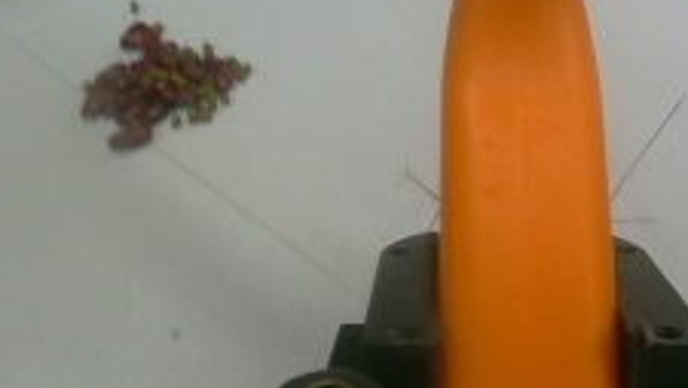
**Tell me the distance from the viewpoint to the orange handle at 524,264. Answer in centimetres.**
8.3cm

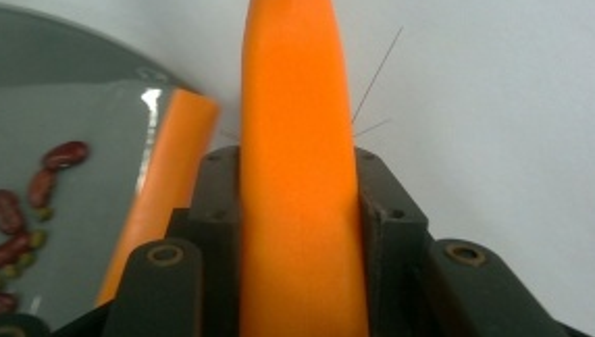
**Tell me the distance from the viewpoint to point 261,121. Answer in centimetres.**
9.2cm

